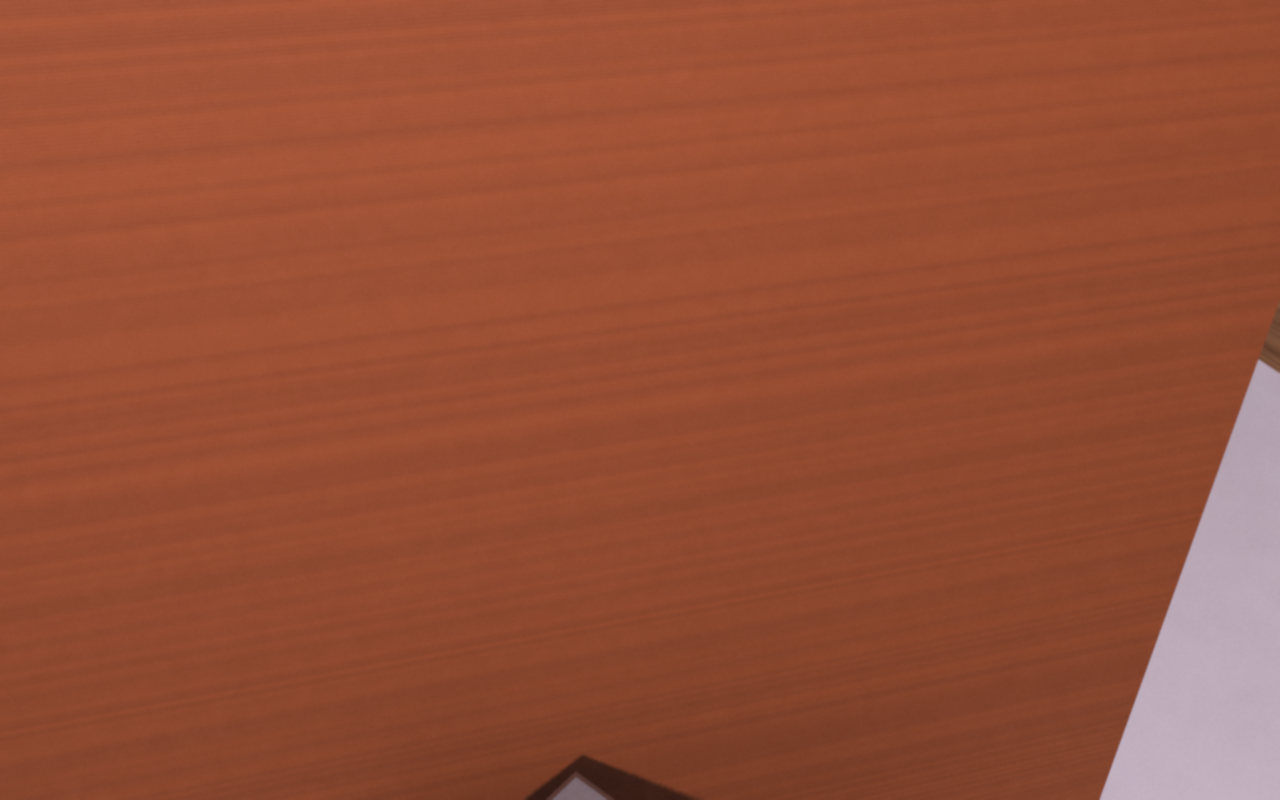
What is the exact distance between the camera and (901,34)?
0.369ft

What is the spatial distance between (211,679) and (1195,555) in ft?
0.696

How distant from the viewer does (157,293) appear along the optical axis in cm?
10.8

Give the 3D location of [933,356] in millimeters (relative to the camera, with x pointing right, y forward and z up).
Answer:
(34, 136, 5)

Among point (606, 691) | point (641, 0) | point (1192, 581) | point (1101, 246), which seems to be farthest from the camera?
point (1192, 581)

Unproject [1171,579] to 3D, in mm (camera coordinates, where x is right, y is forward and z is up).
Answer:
(79, 172, -27)

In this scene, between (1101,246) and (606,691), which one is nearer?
(1101,246)

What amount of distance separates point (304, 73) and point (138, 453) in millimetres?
43

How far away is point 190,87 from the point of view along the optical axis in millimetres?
99

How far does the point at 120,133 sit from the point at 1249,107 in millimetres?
115

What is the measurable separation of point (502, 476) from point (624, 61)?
0.048 m

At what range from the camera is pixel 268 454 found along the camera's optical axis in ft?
0.397

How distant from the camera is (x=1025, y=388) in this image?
143mm

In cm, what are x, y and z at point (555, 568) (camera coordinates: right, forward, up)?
(-1.0, 14.0, -2.0)

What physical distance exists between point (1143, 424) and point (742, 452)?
0.183 feet

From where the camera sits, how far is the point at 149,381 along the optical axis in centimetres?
11.3

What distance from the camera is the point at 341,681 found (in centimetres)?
14.1

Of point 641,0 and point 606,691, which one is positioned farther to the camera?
point 606,691

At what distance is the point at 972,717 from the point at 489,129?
121 mm

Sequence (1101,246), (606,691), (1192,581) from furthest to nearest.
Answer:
(1192,581), (606,691), (1101,246)

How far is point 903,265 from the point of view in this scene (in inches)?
5.04

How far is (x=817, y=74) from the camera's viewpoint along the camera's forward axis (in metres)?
0.113
